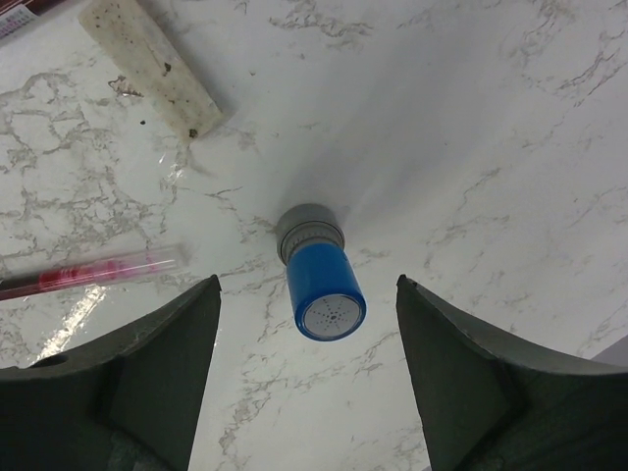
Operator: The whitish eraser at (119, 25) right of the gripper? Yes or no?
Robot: No
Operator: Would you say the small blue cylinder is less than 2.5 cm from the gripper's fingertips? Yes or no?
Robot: Yes
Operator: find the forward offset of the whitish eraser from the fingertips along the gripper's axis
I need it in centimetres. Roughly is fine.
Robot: Measured along the approach axis, the fingertips are short of the whitish eraser by 6 cm.
